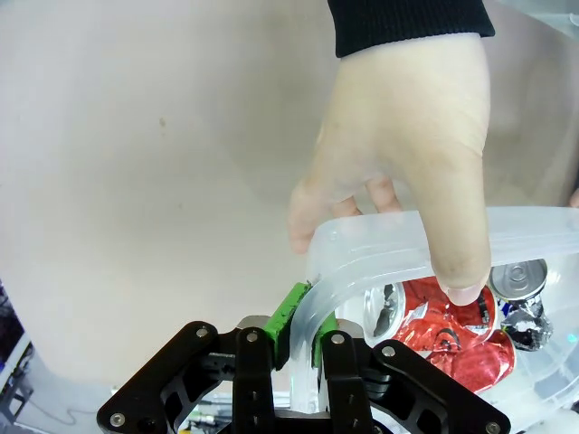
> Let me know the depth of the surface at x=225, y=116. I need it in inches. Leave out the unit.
12.0
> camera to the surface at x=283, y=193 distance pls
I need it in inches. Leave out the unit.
13.6
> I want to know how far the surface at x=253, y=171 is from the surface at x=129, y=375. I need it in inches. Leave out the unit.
15.9
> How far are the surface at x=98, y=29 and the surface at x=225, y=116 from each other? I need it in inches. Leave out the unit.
6.6
